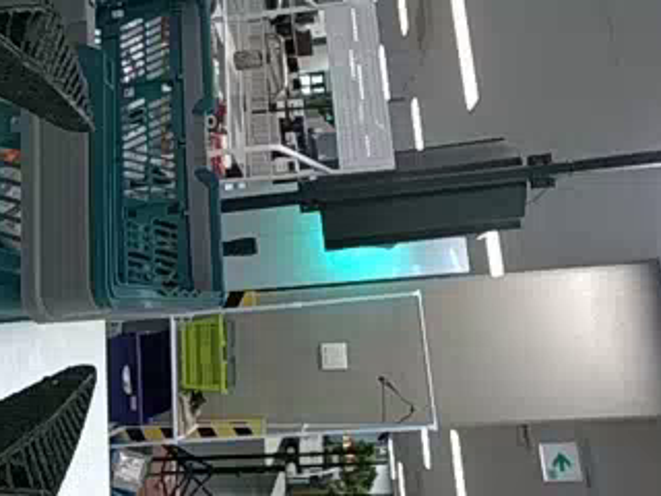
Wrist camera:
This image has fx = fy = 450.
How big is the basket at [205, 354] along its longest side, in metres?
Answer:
close to 0.316 metres
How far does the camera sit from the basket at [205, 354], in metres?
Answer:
Estimated at 2.002 metres.
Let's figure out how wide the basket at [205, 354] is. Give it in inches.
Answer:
roughly 8.8 inches
